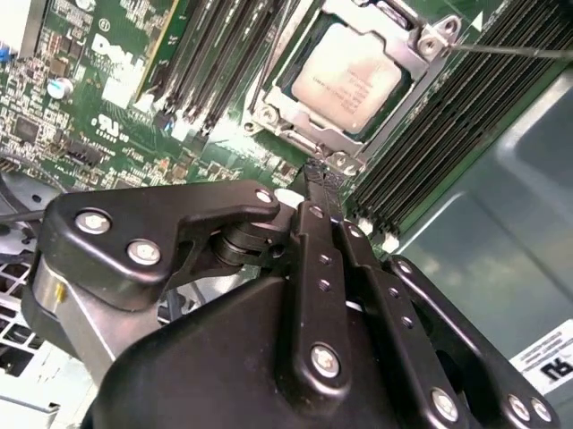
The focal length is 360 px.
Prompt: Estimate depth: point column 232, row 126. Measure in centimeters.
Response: About 19.1 centimeters from the camera.

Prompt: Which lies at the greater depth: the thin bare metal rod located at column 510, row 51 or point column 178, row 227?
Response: The thin bare metal rod located at column 510, row 51 sits farther back.

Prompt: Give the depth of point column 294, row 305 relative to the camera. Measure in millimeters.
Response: 74 millimeters, roughly.

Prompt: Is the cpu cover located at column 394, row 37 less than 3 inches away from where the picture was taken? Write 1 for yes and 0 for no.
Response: 0

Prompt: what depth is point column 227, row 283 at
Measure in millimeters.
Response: I'd say 267 millimeters.

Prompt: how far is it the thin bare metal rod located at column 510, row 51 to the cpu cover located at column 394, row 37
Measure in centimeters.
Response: 6.0 centimeters or so.

